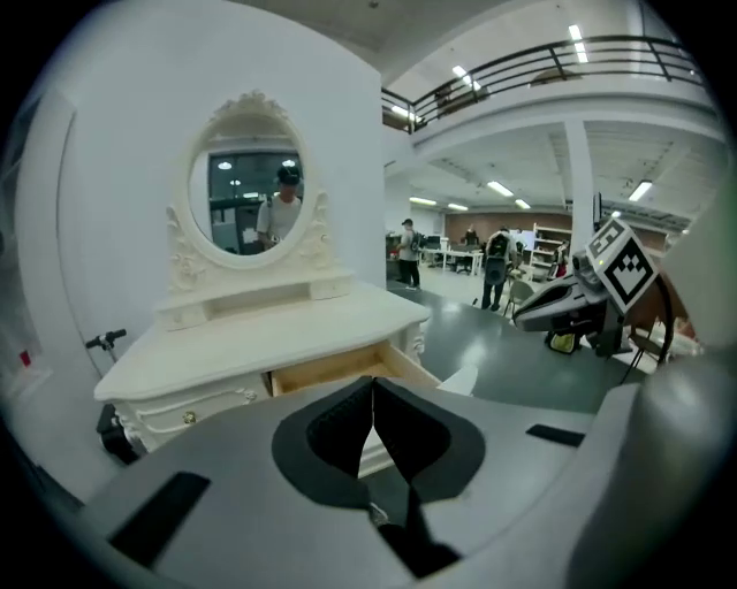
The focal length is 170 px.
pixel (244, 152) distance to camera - 0.5 m
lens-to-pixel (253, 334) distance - 0.4 m
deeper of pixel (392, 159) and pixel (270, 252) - pixel (392, 159)
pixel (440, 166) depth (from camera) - 2.8 m
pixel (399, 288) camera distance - 3.6 m
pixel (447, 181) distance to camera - 3.5 m
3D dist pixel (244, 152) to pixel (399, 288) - 3.3 m
